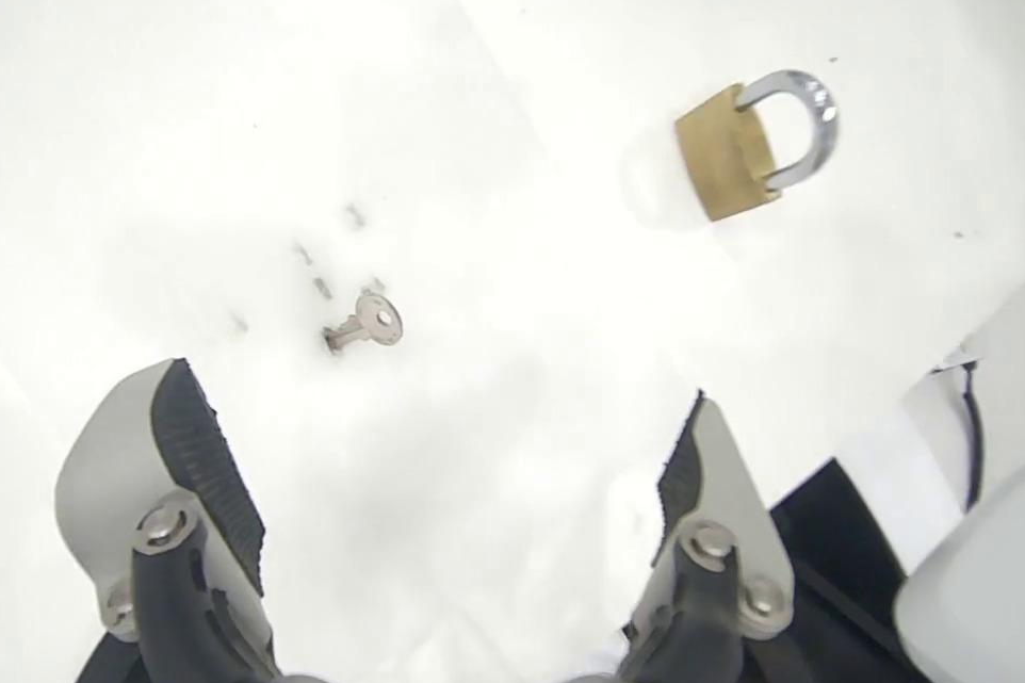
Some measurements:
Would you say the square brass padlock is wider than 10 centimeters? Nope
From the camera's view, to reach the square brass padlock, which way must the small silver metal key travel horizontally? Right
Up or down in the image: which way must the square brass padlock move to reach the small silver metal key? Down
